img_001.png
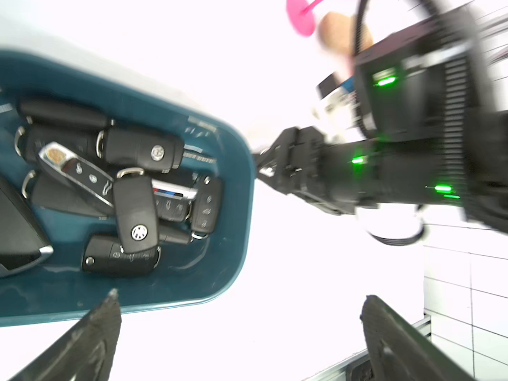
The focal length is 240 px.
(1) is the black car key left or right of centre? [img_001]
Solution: Left
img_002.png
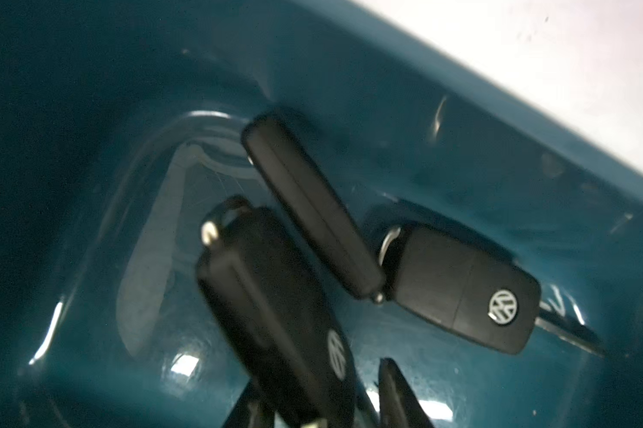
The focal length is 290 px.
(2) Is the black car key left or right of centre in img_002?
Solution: Right
